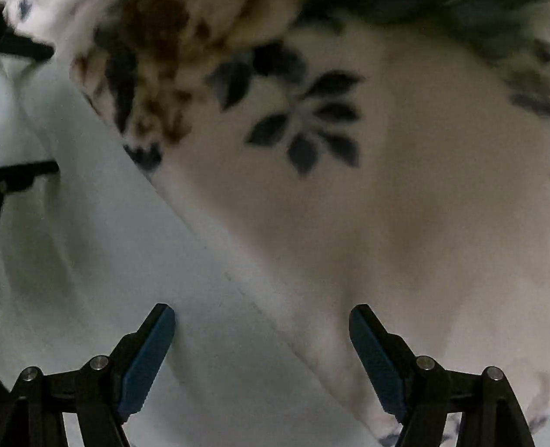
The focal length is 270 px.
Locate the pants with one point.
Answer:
[58, 253]

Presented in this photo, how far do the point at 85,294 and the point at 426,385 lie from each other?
15.3 cm

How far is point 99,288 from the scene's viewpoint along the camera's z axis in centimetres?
10.9

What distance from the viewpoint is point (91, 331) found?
112 millimetres

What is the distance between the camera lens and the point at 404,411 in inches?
2.16

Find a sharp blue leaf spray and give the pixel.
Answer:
[306,123]

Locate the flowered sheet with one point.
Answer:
[458,223]

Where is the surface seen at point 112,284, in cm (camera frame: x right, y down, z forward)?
(-7.7, 2.9, 10.8)

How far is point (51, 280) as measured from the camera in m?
0.111

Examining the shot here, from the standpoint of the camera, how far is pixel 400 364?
6.7cm

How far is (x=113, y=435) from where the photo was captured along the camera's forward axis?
0.037 meters

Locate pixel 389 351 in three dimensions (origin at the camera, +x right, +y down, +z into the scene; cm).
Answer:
(3.8, 4.1, 7.5)

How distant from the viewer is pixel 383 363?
0.239ft

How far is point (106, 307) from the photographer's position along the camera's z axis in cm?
11.0
